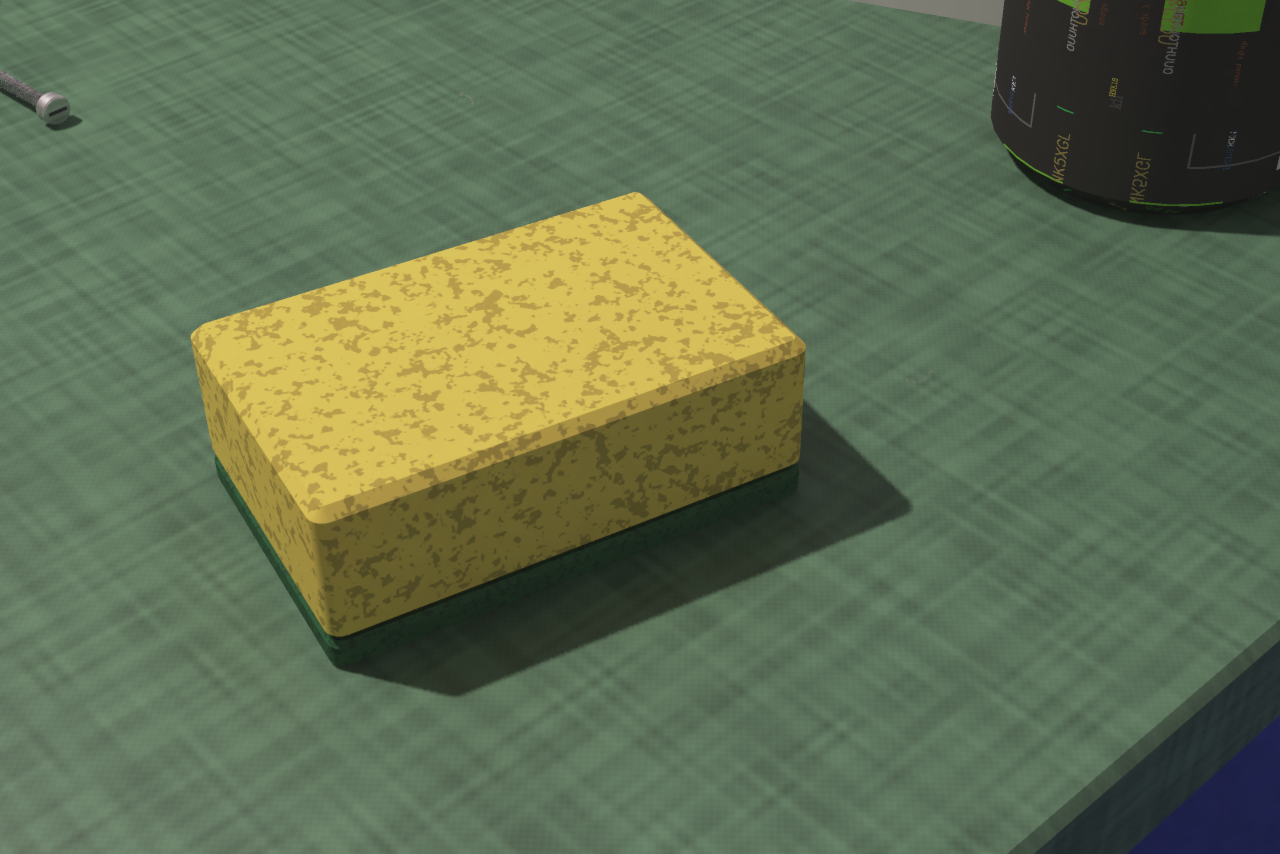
1. Straight-line distance, the sponge at [497, 419] to the bolt at [44, 103] (mm)? Format: JSON
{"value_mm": 206}
2. I want the depth gap: how far behind the sponge at [497, 419] is the bolt at [44, 103] (mm)? Format: JSON
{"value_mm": 146}
3. Estimate the camera's range to the surface at [362, 263]. [mm] Format: JSON
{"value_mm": 418}
